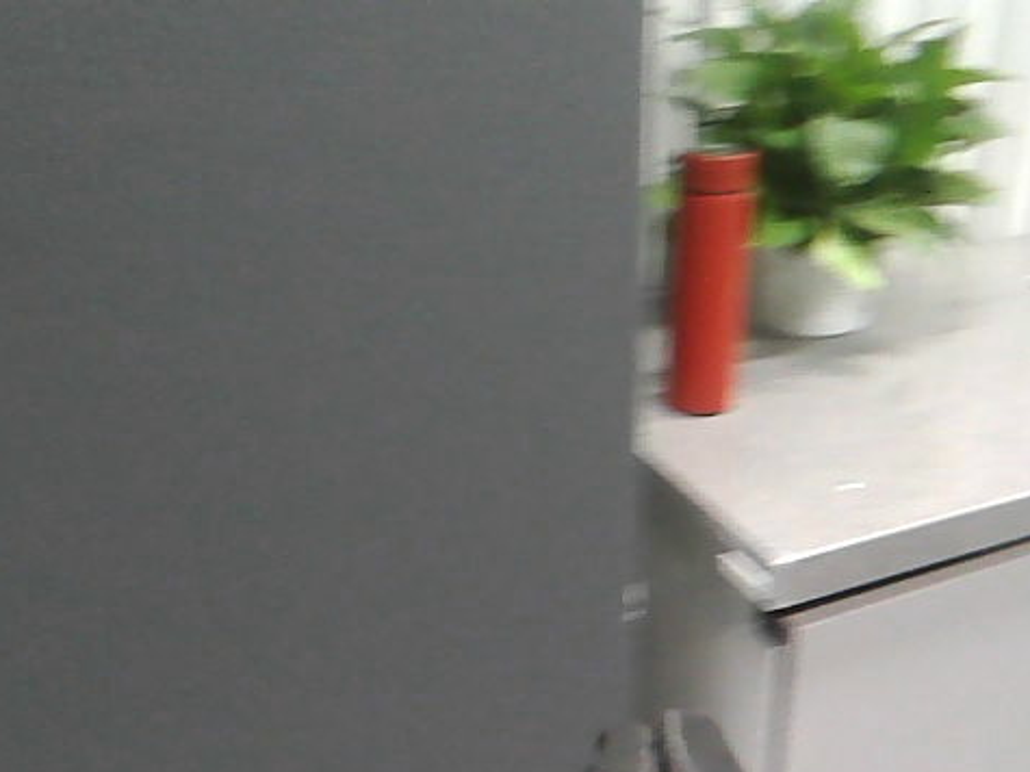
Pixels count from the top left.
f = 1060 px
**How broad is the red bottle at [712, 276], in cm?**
7.1 cm

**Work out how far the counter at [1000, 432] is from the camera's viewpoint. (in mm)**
966 mm

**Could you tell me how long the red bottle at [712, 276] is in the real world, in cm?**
23.8 cm

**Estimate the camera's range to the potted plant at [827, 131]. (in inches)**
38.1 in

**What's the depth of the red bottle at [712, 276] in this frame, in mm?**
912 mm

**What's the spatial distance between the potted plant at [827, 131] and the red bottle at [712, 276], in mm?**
188 mm

